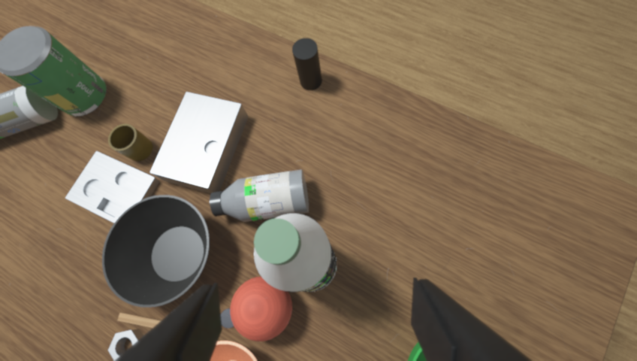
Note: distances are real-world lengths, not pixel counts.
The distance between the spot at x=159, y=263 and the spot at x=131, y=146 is 15.6 centimetres.
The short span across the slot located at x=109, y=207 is 1.7 centimetres.
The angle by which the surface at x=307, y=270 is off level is 65°.
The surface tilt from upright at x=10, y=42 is 90°.
